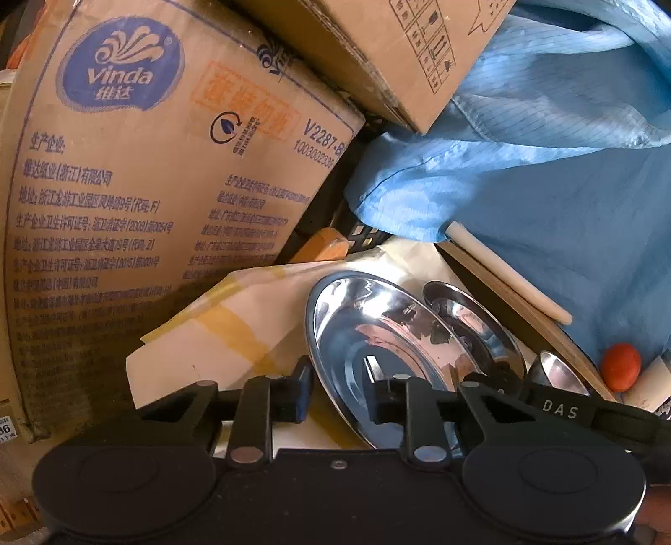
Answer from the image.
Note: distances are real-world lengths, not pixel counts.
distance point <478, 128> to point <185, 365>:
23.7 centimeters.
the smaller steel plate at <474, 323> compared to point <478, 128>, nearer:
Point <478, 128>.
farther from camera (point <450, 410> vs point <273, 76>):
Point <273, 76>.
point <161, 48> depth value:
7.1 centimeters.
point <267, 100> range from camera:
12.6 centimeters.
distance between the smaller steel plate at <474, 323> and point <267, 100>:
32.3 centimeters.
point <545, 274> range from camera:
37.8 centimeters.
